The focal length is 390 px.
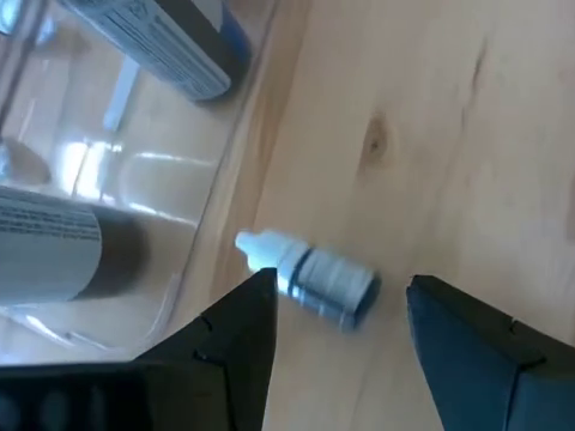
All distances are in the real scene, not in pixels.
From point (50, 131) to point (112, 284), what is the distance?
3.16 inches

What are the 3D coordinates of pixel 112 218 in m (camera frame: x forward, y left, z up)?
(0.164, 0.072, -0.001)

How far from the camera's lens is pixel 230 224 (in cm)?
14.5

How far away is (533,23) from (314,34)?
0.242ft

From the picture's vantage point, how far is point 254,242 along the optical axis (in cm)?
14.0

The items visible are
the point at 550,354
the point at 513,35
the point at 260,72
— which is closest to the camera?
the point at 550,354

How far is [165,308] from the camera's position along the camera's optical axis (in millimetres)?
149

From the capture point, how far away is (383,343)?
4.75 inches

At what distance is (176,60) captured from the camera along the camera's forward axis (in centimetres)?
13.1

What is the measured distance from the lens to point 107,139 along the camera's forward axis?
172 mm

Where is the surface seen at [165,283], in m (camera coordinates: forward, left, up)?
(0.151, 0.046, -0.026)

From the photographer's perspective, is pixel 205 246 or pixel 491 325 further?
pixel 205 246

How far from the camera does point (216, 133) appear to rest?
15.3 cm

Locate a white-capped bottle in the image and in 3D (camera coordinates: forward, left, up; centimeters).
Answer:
(314, 278), at (12.8, -0.9, -2.1)

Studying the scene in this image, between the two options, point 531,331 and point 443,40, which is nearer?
point 531,331

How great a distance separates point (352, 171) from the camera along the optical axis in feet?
0.434

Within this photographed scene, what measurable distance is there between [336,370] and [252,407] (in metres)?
0.054

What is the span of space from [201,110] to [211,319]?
0.344 ft
